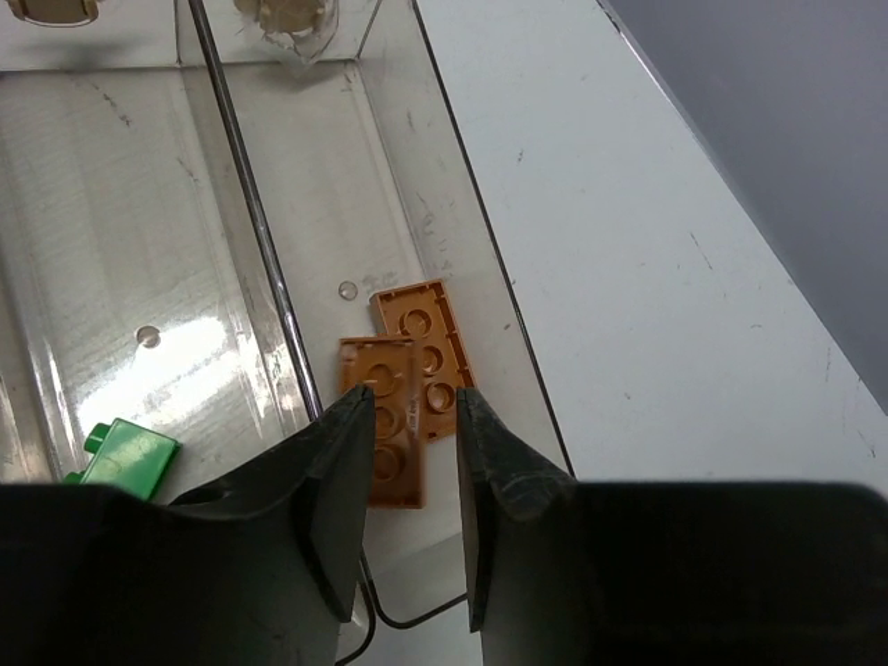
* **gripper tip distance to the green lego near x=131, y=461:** 8.8 cm
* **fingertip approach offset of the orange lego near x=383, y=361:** 4.5 cm
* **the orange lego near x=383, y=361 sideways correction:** Left: 1.4 cm
